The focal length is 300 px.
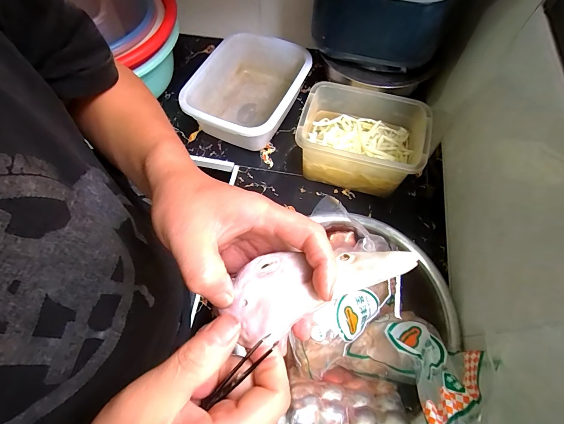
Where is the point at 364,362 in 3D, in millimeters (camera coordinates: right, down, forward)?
(128, 232, 464)

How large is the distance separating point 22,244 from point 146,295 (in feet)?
0.40

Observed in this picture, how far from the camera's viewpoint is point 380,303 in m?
0.49

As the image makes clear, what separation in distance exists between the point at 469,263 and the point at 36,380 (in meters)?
0.52

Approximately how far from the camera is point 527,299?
1.301 feet

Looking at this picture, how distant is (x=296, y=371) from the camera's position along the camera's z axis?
48.6 centimetres

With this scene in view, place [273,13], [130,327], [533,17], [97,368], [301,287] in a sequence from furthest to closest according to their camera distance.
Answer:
[273,13] → [533,17] → [130,327] → [97,368] → [301,287]

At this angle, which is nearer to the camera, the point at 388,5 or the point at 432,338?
the point at 432,338

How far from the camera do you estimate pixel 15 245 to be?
0.19 m

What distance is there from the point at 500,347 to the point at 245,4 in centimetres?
108.6

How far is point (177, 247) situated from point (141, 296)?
0.15 m

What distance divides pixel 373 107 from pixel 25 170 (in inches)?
24.08

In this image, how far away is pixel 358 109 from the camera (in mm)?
663

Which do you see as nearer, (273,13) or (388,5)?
(388,5)

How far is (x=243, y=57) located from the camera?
31.98 inches

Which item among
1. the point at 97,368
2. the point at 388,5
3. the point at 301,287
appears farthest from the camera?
the point at 388,5

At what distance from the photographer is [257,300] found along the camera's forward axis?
185mm

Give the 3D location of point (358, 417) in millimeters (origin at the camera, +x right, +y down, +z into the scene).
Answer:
(106, 284, 415)

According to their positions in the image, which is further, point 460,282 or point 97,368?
point 460,282

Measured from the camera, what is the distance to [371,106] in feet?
2.10

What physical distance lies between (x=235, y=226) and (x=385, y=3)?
51.6 cm

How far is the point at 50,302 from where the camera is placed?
217 mm

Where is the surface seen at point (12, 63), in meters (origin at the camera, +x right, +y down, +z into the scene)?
(-0.179, -0.099, 0.200)
